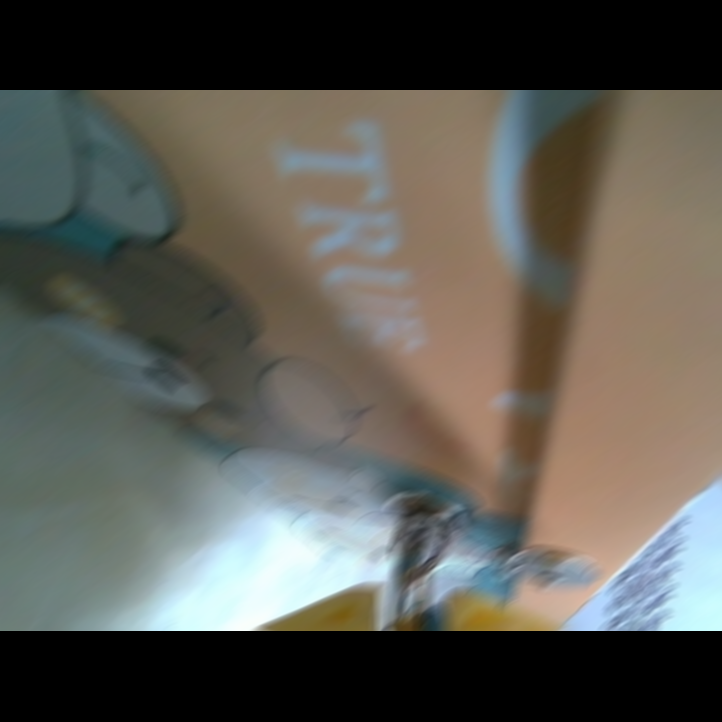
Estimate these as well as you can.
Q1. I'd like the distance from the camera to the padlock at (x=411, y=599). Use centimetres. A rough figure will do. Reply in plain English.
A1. The padlock at (x=411, y=599) lies at roughly 8 centimetres from the camera.

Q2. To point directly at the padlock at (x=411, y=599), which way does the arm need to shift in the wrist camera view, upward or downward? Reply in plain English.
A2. Going by the hand-eye camera, the hand must shift toward the padlock at (x=411, y=599) up.

